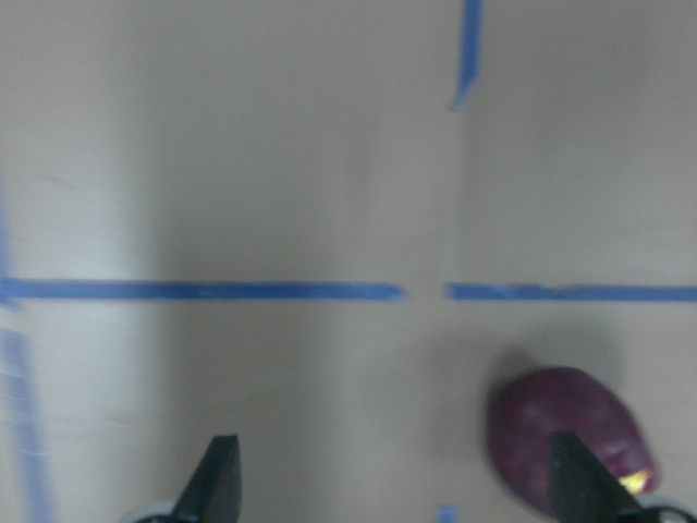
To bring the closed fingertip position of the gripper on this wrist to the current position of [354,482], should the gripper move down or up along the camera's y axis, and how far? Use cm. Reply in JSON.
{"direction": "down", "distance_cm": 7.3}

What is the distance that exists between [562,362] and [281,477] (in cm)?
18.1

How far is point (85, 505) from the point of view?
11.22 inches

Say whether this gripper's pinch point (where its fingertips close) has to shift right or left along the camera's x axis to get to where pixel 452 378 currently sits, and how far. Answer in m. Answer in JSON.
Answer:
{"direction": "right", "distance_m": 0.047}

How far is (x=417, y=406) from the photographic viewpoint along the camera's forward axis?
298 millimetres

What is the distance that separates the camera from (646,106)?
0.277 metres

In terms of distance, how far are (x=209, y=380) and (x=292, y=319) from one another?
57mm

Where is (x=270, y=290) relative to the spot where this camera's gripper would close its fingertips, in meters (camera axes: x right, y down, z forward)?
(-0.056, -0.043, 0.113)

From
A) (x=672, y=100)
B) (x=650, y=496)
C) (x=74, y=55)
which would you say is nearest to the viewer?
(x=74, y=55)

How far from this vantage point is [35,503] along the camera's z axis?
0.923 feet

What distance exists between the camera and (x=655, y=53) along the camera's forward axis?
10.71 inches

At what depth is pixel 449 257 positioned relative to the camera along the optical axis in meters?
0.281

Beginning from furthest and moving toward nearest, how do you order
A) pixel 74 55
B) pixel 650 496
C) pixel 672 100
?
pixel 650 496
pixel 672 100
pixel 74 55

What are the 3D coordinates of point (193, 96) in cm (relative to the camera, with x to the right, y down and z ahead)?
(-7.8, -8.2, 24.8)

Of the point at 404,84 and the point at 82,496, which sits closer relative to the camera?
the point at 404,84

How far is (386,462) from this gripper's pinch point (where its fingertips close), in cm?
15.5

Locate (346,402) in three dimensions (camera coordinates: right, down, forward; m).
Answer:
(-0.003, 0.080, 0.292)

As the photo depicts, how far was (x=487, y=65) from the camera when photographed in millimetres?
262

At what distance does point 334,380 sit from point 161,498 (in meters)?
0.121

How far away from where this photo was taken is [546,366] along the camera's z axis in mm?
303

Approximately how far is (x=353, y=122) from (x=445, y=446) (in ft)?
0.645

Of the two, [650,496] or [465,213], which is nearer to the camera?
[465,213]

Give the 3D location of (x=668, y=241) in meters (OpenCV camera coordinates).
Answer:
(0.186, -0.013, 0.296)

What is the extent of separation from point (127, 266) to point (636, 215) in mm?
282

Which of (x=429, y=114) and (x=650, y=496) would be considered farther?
(x=650, y=496)

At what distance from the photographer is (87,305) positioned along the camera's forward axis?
0.862ft

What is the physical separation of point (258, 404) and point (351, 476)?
7.2cm
